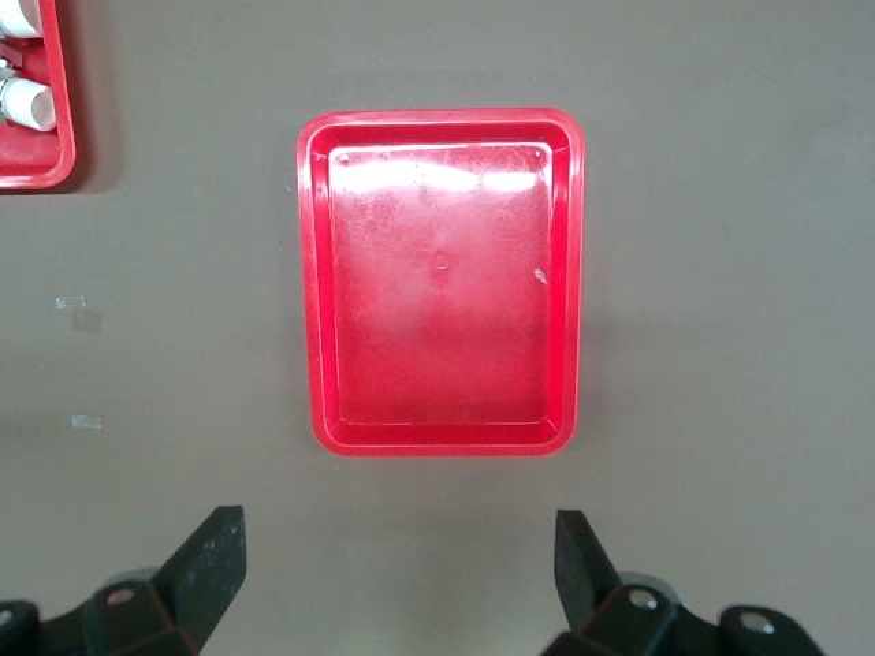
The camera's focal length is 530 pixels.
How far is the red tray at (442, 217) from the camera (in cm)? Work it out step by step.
Real size: about 32.9 cm
Edges: (439, 111), (446, 454)
Size in pixels = sqrt((446 - 439)^2 + (454 - 111)^2) = 343 px
Depth = focal length * real size / size in pixels = 530 * 32.9 / 343 = 50.8 cm
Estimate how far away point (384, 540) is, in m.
0.587
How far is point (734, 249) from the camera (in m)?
0.519
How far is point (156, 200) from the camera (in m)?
0.529
